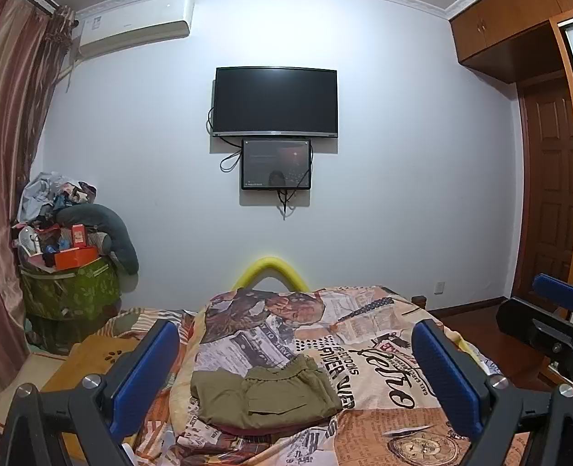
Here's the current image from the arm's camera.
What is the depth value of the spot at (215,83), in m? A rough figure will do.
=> 1.42 m.
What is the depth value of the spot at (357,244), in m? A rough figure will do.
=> 1.74 m.
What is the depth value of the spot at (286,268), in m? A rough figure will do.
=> 1.69 m.
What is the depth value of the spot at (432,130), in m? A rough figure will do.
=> 1.67 m.
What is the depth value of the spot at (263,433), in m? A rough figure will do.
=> 0.45 m.
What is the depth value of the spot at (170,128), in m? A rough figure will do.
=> 1.51 m.
